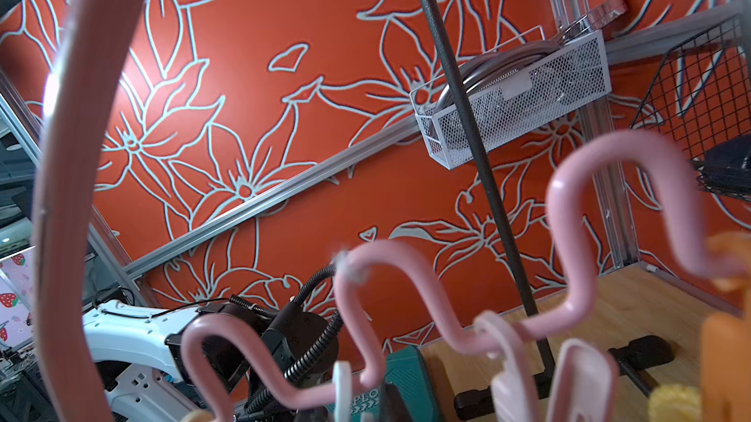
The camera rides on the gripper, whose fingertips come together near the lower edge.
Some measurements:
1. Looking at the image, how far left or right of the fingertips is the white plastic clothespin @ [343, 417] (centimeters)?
0.3cm to the left
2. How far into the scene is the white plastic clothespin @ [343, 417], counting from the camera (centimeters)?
8.8cm
